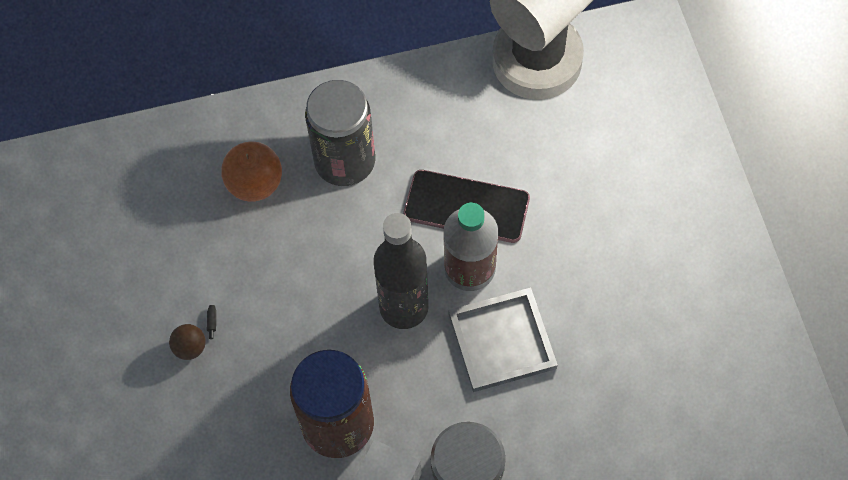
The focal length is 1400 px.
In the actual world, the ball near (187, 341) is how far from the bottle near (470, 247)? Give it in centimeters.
around 35 cm

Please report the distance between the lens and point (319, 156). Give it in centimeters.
around 171 cm

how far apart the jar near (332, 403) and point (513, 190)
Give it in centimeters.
around 41 cm

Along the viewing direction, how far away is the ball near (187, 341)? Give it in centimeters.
around 164 cm

